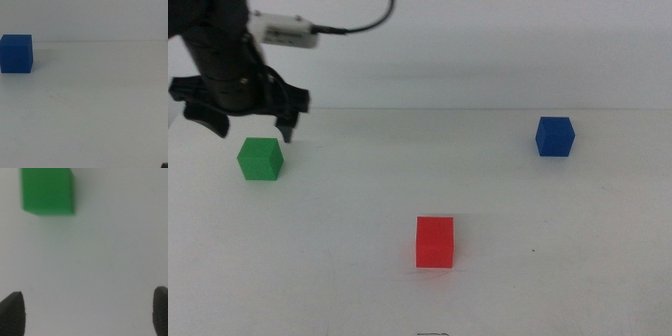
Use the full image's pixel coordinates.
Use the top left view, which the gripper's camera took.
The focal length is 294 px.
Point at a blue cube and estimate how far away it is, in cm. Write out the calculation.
Position in the image: (15, 53)
Edges: (15, 34), (15, 73)
Apparent size = 73 − 34 = 39 px
Real size ≈ 6.8 cm
Distance from the camera = focal length × real size / apparent size = 294 × 6.8 / 39 = 51.3 cm
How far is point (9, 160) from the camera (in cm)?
34.1
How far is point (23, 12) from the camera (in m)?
0.614
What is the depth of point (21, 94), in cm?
46.3
